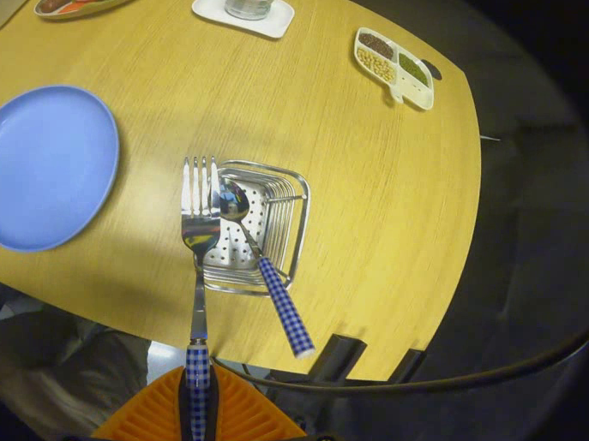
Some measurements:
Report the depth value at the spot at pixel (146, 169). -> 262 mm
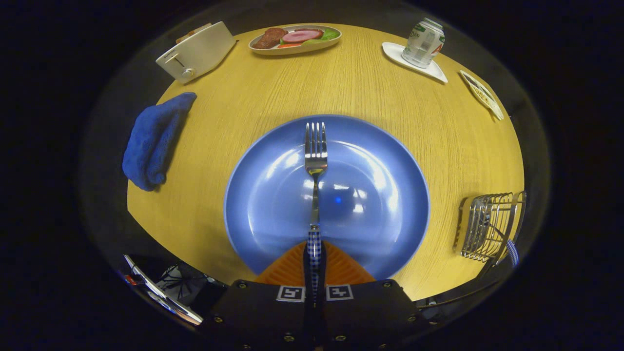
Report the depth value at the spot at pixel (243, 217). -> 152 mm
